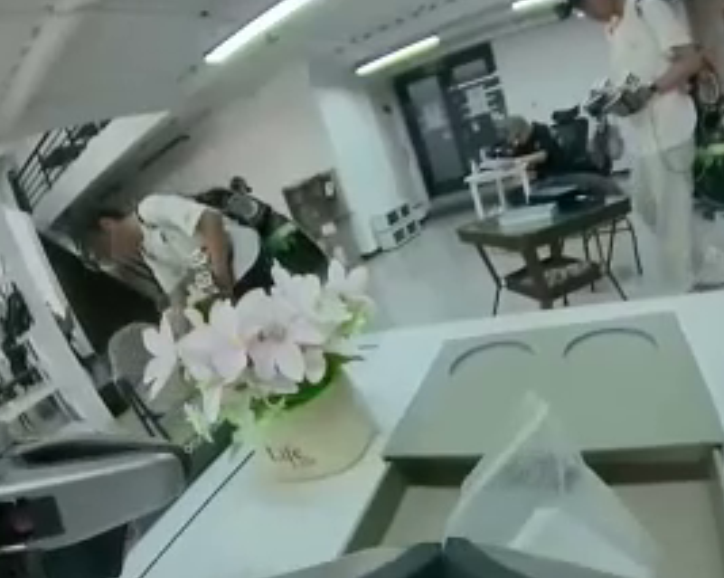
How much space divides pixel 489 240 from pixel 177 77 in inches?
161.82

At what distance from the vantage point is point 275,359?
31.1 centimetres

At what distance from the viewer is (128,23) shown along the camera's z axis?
9.292ft

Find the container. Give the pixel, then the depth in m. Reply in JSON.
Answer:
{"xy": [573, 392], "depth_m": 0.273}

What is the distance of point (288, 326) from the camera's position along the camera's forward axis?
325 mm

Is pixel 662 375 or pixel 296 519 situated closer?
pixel 662 375

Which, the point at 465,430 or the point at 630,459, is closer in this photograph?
the point at 630,459

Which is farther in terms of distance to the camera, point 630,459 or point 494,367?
point 494,367

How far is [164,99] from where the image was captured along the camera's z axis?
15.121 feet

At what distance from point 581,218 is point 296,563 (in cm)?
163.0

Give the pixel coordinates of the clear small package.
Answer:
(551, 465)

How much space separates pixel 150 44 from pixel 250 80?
1893mm

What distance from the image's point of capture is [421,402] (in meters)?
0.34

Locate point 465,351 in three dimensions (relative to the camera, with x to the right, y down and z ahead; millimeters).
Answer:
(103, 62, 400)

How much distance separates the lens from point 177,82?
14.228 feet

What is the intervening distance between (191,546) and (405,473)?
226mm

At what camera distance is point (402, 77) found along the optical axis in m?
5.71

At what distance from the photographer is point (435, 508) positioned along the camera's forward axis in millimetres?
275

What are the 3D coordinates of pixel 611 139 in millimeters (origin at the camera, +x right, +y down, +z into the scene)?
(2917, -1897, 4296)
